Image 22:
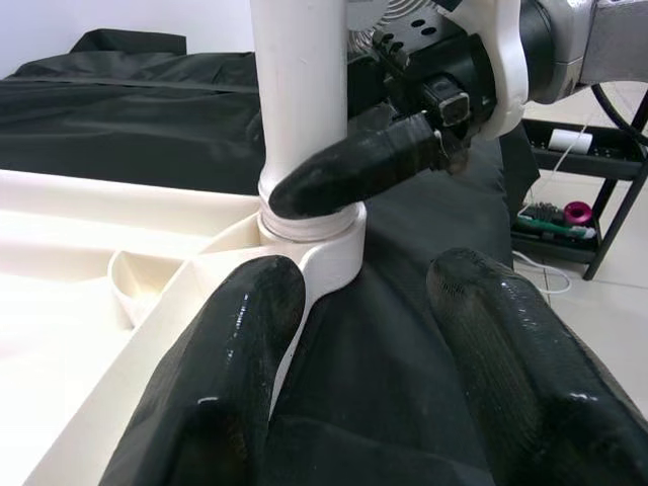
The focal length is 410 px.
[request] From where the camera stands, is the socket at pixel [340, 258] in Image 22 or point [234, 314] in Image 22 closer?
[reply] point [234, 314] in Image 22
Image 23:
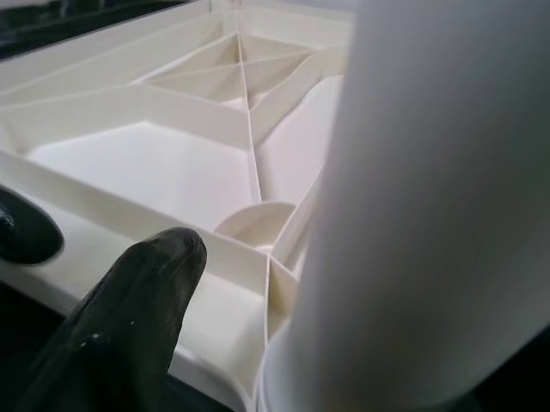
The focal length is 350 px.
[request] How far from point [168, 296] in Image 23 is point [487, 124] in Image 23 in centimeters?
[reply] 6.5 centimetres
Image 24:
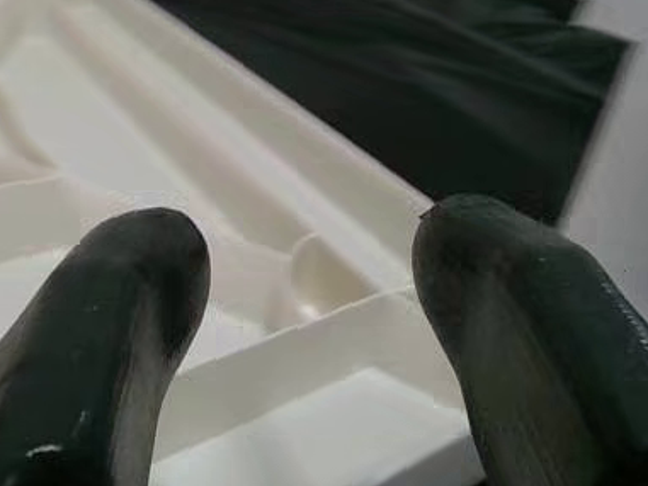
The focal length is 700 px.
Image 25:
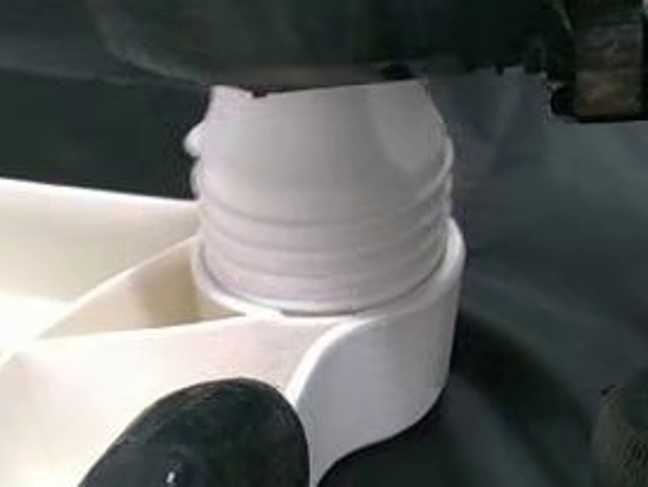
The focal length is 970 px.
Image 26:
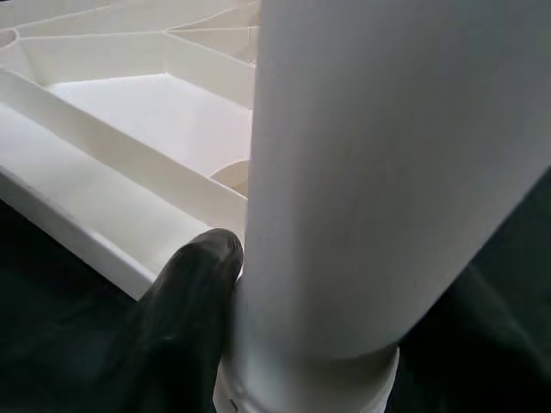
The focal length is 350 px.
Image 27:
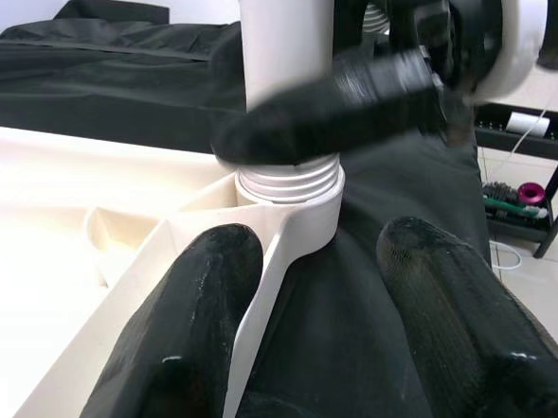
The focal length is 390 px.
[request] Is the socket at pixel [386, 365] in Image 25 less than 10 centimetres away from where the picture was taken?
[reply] no
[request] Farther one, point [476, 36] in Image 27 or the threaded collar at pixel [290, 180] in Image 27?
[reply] the threaded collar at pixel [290, 180] in Image 27
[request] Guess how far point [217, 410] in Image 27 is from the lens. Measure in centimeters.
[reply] 6.6 centimetres
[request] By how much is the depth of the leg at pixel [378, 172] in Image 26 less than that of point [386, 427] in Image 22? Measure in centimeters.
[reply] 10.9 centimetres
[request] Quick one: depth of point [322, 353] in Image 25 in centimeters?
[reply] 17.7 centimetres
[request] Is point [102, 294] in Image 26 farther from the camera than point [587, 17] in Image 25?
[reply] yes
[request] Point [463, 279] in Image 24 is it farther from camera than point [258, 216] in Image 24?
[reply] no
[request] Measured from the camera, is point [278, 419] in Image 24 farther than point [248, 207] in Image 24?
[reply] no
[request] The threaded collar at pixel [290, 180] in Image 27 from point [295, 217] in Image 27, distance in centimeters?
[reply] 2.0 centimetres
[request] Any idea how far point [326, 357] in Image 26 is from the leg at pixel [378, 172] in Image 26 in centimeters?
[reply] 3.4 centimetres
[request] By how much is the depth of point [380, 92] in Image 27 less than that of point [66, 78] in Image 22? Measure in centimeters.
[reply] 37.2 centimetres
